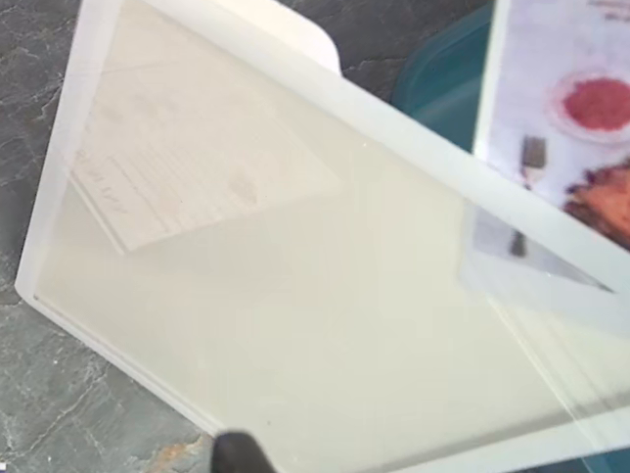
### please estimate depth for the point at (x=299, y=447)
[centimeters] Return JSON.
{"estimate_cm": 29.9}

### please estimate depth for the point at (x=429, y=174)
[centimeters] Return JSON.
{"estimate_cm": 16.1}

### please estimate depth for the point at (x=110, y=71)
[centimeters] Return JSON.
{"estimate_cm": 16.6}

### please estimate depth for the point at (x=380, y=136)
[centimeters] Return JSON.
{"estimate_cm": 15.7}

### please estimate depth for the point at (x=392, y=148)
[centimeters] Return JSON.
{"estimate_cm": 15.8}

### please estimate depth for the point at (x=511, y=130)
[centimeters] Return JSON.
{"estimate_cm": 15.7}

